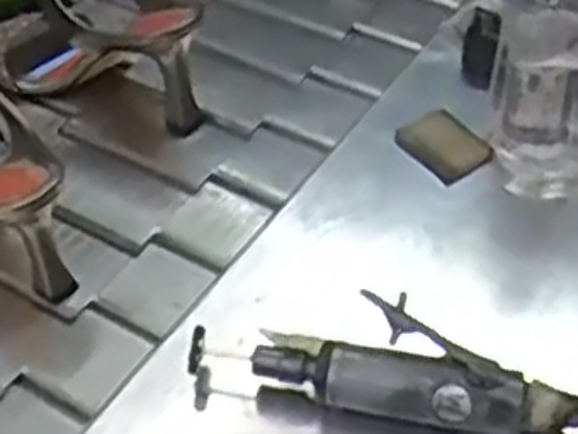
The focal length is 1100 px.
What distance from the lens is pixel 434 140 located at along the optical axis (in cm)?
71.4

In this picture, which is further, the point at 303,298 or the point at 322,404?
the point at 303,298

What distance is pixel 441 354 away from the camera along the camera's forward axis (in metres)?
0.555

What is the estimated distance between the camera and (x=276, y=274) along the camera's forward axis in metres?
0.650

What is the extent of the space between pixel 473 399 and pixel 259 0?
1.763 ft

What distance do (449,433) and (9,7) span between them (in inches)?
23.06

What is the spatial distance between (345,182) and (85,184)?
196 millimetres

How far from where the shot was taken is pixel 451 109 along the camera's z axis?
30.21 inches

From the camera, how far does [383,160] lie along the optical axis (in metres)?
0.716

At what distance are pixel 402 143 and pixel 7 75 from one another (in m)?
0.313

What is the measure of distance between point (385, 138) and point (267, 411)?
222 millimetres

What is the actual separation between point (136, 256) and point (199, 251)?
0.042 metres

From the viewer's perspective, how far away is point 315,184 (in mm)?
701

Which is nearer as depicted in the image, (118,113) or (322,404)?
(322,404)

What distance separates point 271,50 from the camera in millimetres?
884

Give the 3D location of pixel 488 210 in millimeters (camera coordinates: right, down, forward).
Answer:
(123, -4, 677)

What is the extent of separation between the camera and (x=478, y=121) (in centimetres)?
76.2

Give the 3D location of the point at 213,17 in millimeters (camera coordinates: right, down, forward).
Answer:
(-64, -168, 918)

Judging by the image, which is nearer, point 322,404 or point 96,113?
point 322,404

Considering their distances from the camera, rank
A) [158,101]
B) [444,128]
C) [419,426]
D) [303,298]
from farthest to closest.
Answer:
[158,101] > [444,128] > [303,298] > [419,426]

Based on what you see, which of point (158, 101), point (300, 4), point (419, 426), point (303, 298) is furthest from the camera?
point (300, 4)

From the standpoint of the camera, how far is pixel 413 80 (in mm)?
766

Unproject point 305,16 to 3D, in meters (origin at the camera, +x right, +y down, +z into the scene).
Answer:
(0.014, -0.177, 0.959)
